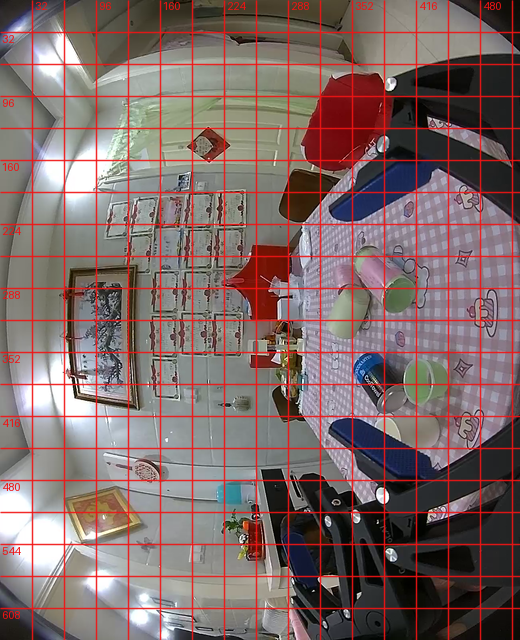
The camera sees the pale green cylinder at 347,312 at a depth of 19.6 inches.
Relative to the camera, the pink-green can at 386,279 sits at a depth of 13.5 inches.
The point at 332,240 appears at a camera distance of 27.8 inches.
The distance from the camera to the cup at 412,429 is 10.1 inches.
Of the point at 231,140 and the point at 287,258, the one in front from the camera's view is the point at 287,258.
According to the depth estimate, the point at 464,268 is 9.3 inches from the camera.
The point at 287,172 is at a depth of 59.5 inches.
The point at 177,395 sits 59.4 inches from the camera.
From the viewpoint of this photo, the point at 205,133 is 71.2 inches away.
